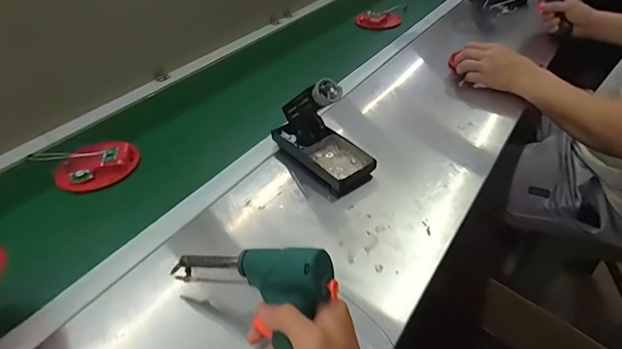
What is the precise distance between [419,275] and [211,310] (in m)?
0.244

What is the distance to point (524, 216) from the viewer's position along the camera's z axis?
83.7cm

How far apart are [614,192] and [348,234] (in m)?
0.580

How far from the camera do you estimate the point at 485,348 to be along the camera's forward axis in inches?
37.11

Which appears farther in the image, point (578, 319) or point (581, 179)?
point (578, 319)

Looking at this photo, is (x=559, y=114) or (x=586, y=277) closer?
(x=559, y=114)

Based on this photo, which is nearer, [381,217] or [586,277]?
[381,217]

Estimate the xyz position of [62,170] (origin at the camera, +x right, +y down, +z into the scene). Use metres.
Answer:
(-0.389, -0.007, 0.625)

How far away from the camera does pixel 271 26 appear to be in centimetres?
109.2

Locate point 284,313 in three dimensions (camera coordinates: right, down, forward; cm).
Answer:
(-2.2, 11.4, 32.7)

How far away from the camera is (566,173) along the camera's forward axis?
0.810m

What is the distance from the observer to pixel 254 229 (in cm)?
53.0

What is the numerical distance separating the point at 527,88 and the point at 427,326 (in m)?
0.615

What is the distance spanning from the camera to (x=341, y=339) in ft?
1.073

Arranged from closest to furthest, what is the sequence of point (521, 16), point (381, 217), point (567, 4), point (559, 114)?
1. point (381, 217)
2. point (559, 114)
3. point (567, 4)
4. point (521, 16)

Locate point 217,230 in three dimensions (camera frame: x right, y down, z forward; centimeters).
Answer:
(-12.5, 7.5, 53.1)

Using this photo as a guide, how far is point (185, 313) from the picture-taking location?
43.2 centimetres

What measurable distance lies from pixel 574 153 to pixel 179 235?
78.9 centimetres

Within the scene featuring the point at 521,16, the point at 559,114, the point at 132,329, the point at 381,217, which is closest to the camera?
the point at 132,329

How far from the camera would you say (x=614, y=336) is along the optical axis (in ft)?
4.704

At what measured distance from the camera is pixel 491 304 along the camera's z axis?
907 mm

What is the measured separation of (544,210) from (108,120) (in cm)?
89.0

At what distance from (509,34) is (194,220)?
1087mm
